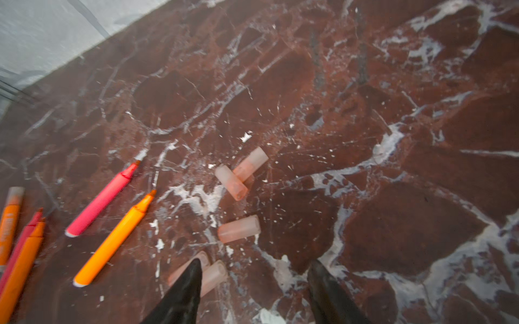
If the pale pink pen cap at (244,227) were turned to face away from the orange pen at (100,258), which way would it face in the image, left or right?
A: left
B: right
B
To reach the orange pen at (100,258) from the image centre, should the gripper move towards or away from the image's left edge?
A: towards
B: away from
A
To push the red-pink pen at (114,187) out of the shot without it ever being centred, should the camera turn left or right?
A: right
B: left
A
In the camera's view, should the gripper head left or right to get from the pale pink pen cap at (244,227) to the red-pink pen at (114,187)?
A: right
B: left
B
